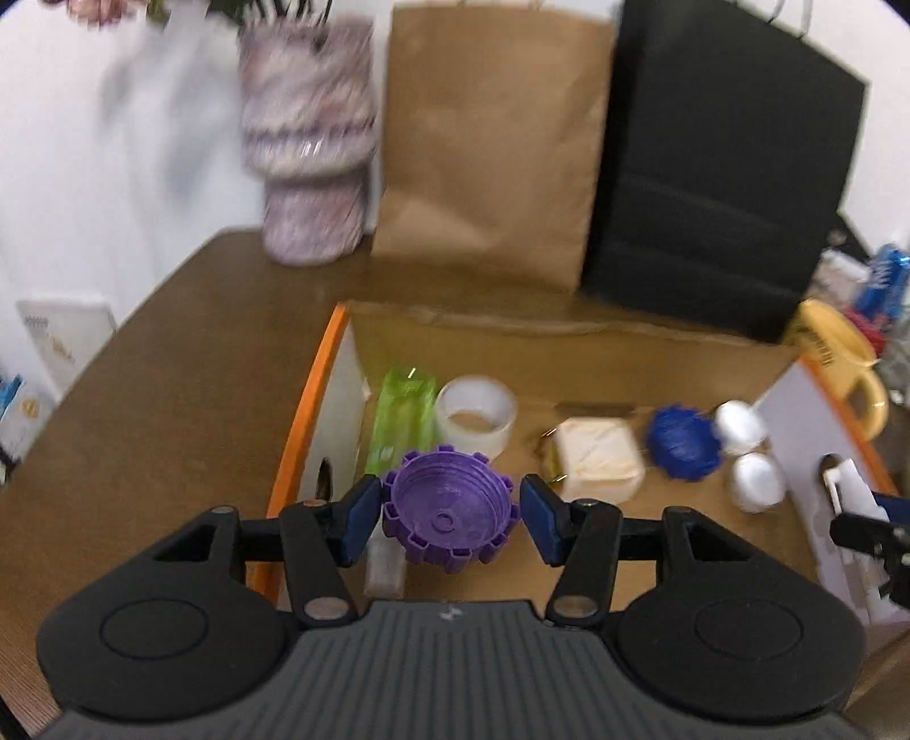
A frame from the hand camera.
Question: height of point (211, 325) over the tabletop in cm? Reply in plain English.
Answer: Point (211, 325) is 0.0 cm above the tabletop.

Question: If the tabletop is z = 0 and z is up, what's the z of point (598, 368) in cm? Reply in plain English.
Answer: Point (598, 368) is 3.9 cm above the tabletop.

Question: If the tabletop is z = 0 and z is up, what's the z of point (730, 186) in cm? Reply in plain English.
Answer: Measured up from the tabletop, point (730, 186) is at 14.6 cm.

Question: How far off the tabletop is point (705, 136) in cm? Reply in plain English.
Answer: Measured up from the tabletop, point (705, 136) is at 18.3 cm.

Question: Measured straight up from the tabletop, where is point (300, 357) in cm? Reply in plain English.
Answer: Point (300, 357) is 0.0 cm above the tabletop.

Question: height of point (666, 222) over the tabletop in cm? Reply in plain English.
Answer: Point (666, 222) is 9.4 cm above the tabletop.

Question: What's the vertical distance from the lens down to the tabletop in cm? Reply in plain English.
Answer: The camera is 19.8 cm above the tabletop.

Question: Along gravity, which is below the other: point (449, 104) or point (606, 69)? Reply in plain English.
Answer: The one that's lower is point (449, 104).

